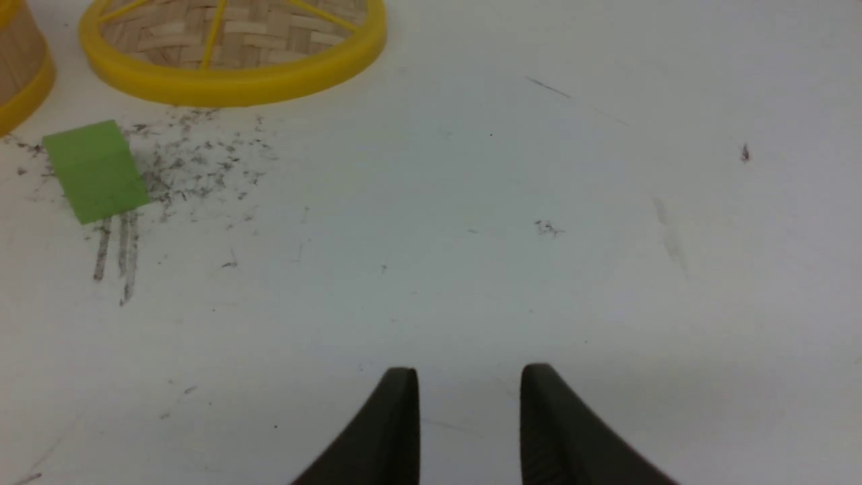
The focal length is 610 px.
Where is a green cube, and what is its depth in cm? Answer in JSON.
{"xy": [94, 168], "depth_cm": 29.7}
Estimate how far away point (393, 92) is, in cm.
41.5
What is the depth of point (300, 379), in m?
0.25
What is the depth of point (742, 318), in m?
0.28
